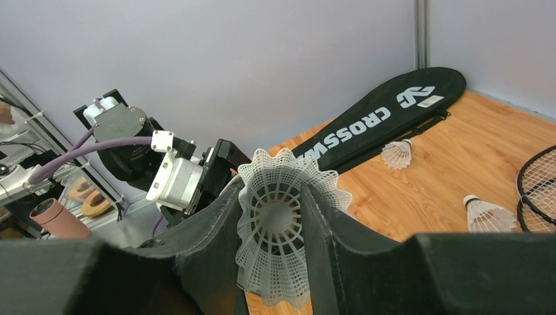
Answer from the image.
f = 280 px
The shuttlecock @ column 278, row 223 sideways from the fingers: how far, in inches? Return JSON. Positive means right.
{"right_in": 0.3}
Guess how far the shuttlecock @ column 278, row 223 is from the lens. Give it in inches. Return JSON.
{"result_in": 5.8}
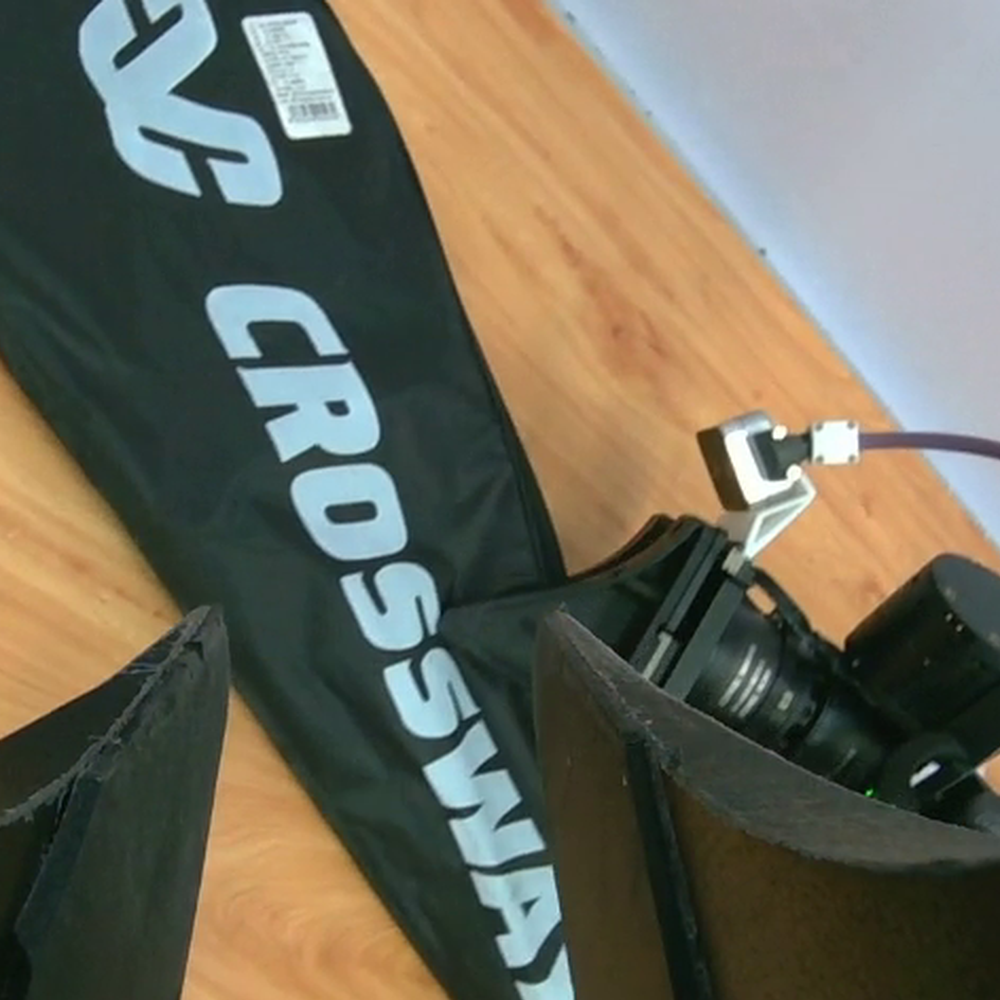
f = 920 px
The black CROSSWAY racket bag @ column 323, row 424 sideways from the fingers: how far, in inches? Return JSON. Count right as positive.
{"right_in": -1.1}
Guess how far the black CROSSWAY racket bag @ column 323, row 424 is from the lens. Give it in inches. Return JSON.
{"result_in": 15.6}
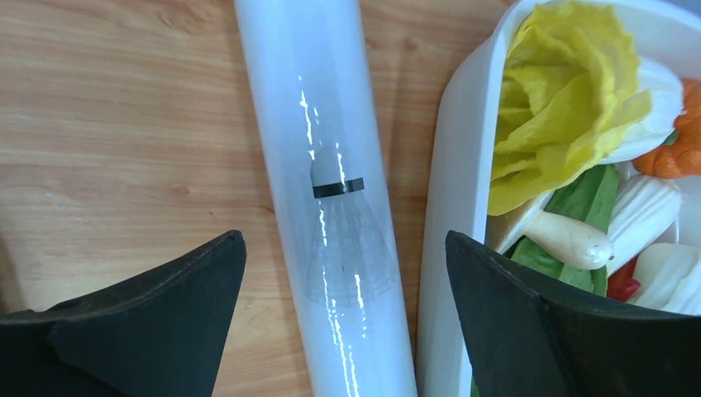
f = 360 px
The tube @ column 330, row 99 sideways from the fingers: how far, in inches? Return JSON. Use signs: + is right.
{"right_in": -0.1}
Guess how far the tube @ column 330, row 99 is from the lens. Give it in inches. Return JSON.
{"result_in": 6.8}
